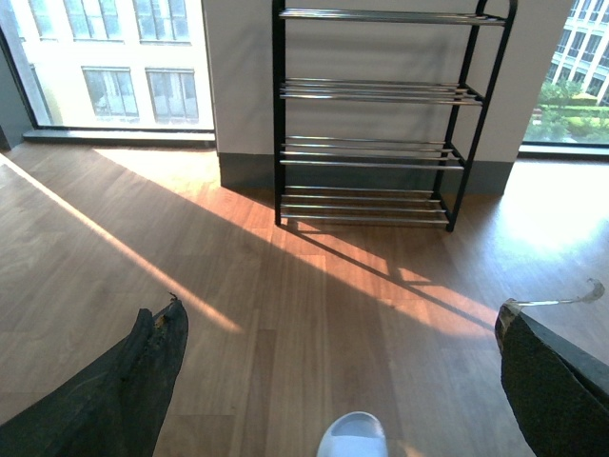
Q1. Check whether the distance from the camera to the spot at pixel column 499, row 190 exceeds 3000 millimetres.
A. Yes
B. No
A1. B

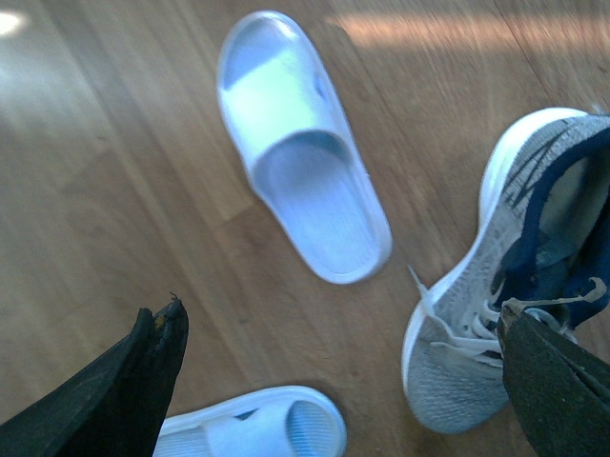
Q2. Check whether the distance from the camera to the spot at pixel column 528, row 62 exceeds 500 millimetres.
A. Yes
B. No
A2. B

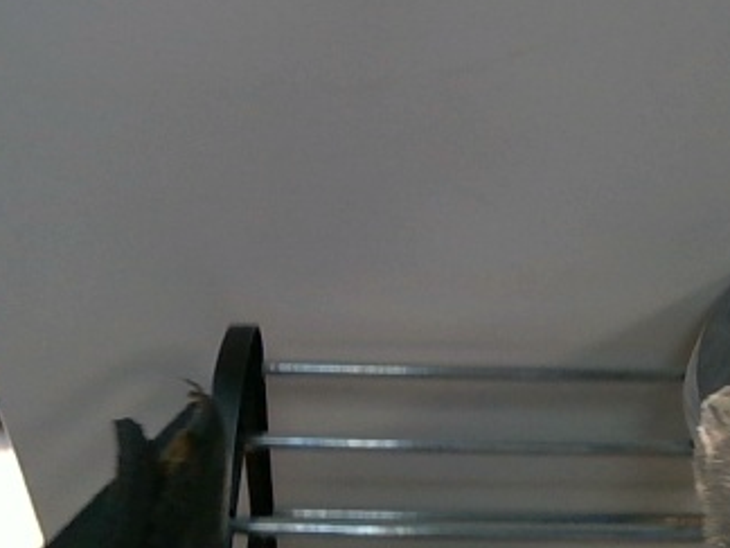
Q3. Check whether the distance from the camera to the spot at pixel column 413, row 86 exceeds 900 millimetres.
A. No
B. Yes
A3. A

